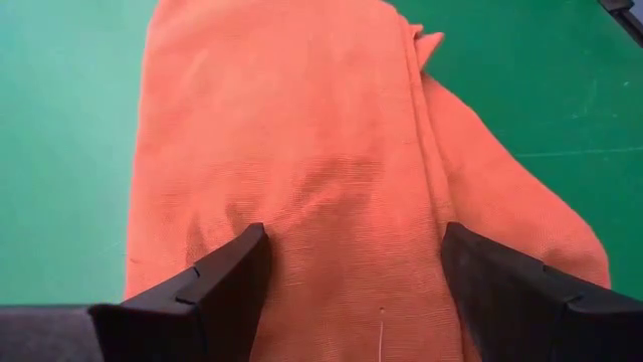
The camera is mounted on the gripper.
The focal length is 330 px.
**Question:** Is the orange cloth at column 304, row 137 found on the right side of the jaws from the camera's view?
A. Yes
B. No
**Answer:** B

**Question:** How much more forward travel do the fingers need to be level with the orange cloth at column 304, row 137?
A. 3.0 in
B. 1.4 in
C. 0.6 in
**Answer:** B

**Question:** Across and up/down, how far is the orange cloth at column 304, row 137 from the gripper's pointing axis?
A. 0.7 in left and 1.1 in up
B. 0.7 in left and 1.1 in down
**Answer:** A

